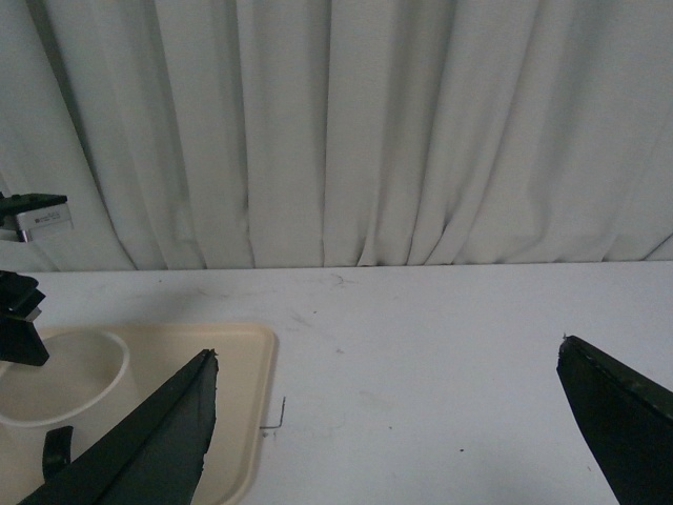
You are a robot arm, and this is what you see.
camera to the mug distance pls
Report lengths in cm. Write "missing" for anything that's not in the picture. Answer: roughly 36.2cm
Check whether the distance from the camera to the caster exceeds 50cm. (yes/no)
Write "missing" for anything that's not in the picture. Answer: missing
